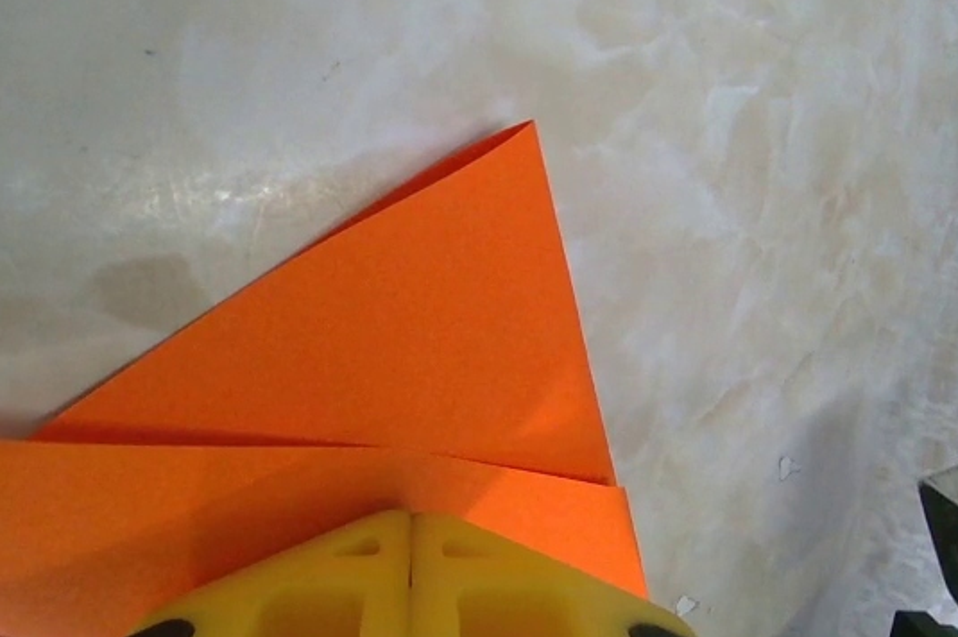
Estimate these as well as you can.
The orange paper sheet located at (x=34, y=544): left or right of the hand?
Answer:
left
